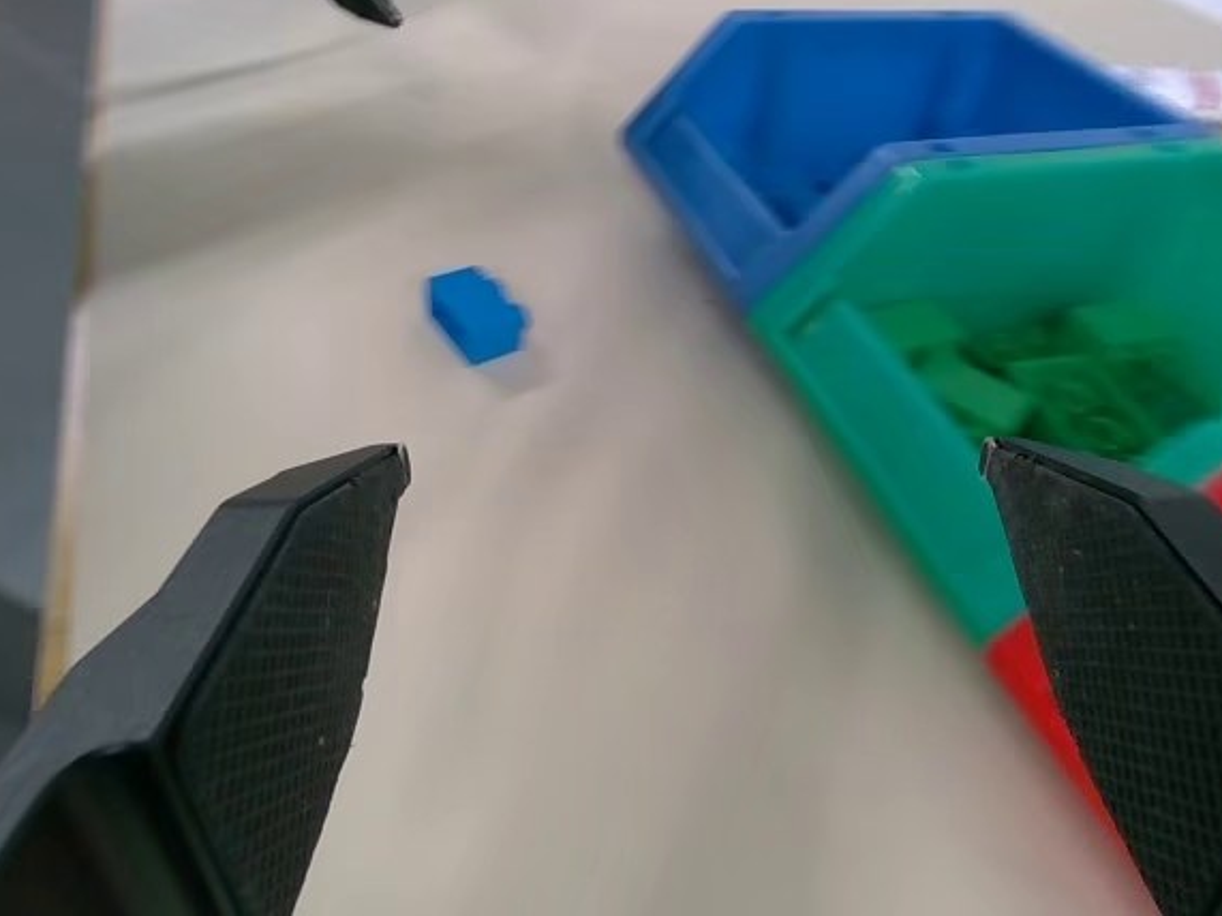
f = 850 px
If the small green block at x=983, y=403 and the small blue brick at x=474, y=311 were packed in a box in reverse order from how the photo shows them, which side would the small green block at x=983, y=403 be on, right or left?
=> Left.
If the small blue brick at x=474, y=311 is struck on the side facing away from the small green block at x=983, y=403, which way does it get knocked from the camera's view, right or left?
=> Right.
